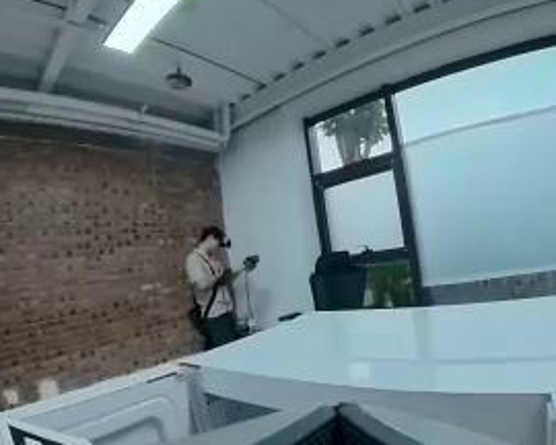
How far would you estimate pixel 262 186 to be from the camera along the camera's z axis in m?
3.340

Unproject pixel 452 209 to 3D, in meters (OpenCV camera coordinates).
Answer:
(1.358, -0.133, 2.206)

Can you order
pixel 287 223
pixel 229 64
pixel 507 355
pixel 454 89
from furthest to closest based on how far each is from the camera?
pixel 287 223
pixel 229 64
pixel 454 89
pixel 507 355

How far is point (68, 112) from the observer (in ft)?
7.834

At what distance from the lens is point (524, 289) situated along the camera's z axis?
5.860 ft

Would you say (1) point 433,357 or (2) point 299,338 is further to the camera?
(2) point 299,338

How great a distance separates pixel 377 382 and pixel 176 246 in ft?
10.505

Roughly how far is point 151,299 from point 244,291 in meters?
0.886

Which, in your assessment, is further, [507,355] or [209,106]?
[209,106]

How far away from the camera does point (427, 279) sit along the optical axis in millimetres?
2320

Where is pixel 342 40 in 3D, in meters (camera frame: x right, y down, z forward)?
(0.494, -1.562, 2.452)

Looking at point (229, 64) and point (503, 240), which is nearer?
point (503, 240)

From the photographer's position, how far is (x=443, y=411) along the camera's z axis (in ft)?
0.474

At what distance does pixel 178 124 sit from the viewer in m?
3.029

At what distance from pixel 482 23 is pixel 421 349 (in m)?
2.727

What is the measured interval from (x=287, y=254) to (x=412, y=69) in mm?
2070

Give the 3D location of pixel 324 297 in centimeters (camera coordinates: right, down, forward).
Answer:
(36.6, 60.8, 244.3)

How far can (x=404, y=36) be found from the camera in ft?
7.055

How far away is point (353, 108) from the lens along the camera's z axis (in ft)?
9.343

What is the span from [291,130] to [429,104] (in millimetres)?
1354

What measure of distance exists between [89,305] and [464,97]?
3.541 m

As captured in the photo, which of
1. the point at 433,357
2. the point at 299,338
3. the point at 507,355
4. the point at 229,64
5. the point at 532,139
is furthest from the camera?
the point at 229,64

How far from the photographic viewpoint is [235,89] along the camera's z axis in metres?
3.125
